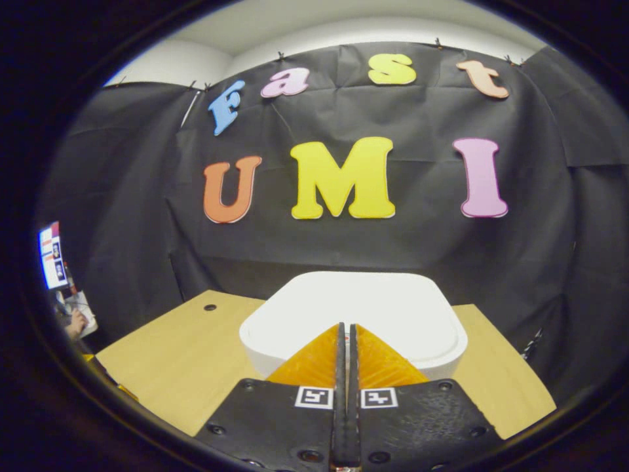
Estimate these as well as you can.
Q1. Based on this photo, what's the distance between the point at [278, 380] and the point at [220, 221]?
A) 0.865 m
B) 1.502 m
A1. A

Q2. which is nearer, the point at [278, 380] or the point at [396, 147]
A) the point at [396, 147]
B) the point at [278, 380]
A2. B

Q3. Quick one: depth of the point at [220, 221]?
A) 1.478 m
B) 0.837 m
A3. B

